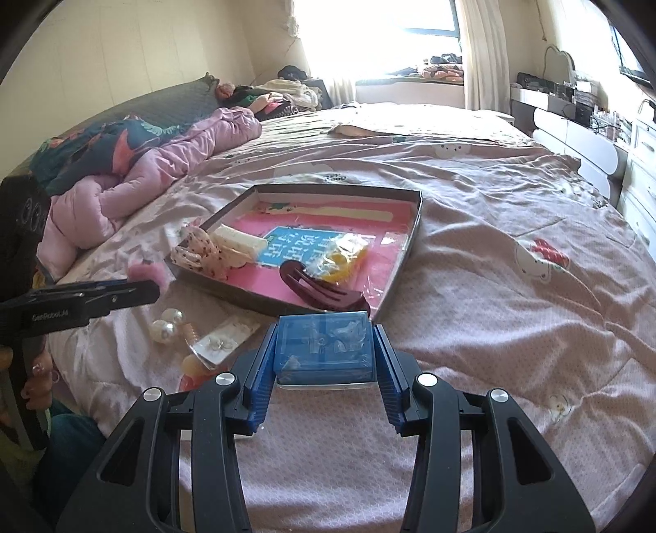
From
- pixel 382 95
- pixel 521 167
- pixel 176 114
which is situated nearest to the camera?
pixel 521 167

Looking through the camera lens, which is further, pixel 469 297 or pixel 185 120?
pixel 185 120

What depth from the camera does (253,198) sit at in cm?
44.6

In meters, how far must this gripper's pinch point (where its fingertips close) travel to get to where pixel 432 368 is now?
0.099

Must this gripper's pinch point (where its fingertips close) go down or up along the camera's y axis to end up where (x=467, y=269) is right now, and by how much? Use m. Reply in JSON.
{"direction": "up", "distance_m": 0.036}

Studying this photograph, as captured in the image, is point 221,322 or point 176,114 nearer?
point 221,322

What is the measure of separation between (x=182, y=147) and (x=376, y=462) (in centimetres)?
114.0

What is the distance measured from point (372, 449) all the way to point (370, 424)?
0.019 meters

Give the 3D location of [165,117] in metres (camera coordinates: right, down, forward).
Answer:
(-1.184, -1.118, 1.329)

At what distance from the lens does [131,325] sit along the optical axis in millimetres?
252

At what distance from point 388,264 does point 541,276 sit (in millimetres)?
188

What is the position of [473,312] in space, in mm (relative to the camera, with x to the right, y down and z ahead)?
(135, 39, 199)

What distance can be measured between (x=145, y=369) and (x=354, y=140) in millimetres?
691

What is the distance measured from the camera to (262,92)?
70.38 inches

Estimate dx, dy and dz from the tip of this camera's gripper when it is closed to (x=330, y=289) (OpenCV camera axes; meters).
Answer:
(0.004, -0.017, 0.117)

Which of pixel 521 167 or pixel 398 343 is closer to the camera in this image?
pixel 398 343

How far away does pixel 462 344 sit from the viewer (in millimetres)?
172

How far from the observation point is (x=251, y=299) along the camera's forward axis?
0.231m

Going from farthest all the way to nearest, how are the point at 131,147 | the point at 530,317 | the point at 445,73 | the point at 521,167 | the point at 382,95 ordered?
1. the point at 382,95
2. the point at 445,73
3. the point at 131,147
4. the point at 521,167
5. the point at 530,317

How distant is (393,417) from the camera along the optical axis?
7.1 centimetres

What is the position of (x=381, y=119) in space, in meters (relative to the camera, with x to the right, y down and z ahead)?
(0.246, -0.657, 0.947)

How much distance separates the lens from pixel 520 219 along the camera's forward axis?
0.277 m

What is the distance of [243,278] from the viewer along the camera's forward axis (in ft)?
0.974

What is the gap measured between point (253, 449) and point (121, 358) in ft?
0.670

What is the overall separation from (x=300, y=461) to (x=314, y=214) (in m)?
0.330

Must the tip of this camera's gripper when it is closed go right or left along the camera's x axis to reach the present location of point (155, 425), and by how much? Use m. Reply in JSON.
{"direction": "left", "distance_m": 0.049}

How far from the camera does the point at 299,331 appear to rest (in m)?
0.105
